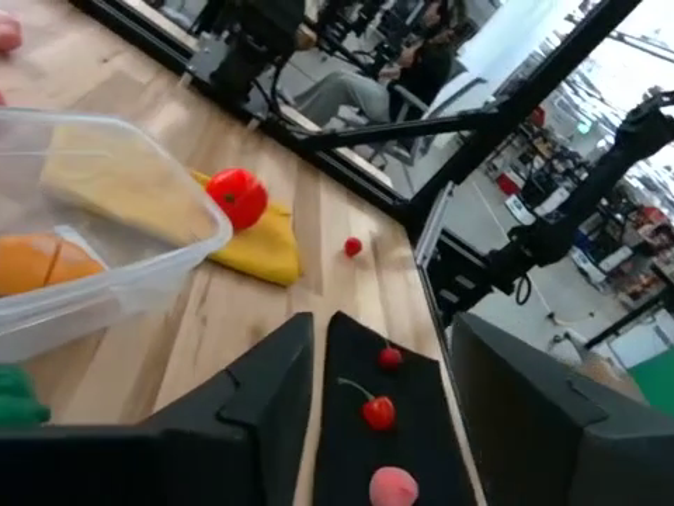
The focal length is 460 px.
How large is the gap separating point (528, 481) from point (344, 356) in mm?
362

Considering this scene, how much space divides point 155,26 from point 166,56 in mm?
71

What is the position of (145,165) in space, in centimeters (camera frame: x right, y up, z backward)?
(-13.9, 6.4, -33.4)

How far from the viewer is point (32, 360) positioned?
259 millimetres

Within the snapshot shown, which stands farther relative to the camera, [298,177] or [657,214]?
[657,214]

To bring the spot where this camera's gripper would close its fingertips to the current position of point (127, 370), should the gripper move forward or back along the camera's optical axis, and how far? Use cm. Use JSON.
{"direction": "forward", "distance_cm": 18.1}

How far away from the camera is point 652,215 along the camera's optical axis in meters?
3.910

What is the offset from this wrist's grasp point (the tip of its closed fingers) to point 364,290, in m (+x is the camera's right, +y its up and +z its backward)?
(0.020, -0.025, -0.446)

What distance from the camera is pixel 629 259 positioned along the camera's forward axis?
4.016 meters

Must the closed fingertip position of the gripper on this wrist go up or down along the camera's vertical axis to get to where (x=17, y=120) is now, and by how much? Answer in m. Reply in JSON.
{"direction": "up", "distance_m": 0.102}

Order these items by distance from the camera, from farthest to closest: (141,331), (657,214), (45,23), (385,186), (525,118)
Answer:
(657,214) > (385,186) > (525,118) > (45,23) > (141,331)

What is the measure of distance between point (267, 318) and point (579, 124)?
4700 mm

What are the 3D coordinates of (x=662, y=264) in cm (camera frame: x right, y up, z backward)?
(266.5, -9.7, -362.8)

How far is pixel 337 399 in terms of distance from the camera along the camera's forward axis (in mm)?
381

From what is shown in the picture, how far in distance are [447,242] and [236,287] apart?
525 mm

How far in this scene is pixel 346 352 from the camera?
43.0 centimetres

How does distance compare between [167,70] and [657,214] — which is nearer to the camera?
[167,70]

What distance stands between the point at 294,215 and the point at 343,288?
0.388 ft

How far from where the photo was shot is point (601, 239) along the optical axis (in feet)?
14.330

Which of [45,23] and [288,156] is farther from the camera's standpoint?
[288,156]

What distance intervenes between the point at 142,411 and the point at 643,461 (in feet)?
0.936

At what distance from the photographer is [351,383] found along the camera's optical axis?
40.5 cm

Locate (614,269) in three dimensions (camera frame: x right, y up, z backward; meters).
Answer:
(2.558, -0.148, -4.104)

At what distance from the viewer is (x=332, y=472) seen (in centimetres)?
32.5

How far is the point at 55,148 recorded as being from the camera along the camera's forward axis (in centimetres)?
31.7

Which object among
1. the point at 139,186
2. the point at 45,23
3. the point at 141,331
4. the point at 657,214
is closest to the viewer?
the point at 141,331

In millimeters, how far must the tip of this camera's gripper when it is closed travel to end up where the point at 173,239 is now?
269
